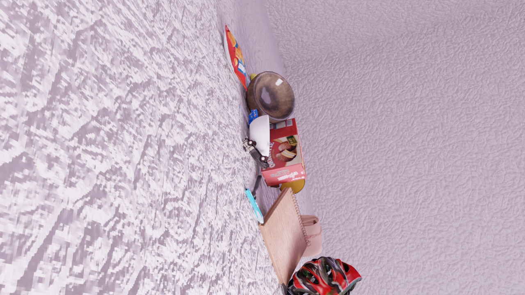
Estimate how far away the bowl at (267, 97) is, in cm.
116.1
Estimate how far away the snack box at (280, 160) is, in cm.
110.2
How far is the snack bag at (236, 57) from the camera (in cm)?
102.6
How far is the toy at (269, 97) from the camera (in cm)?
135.5
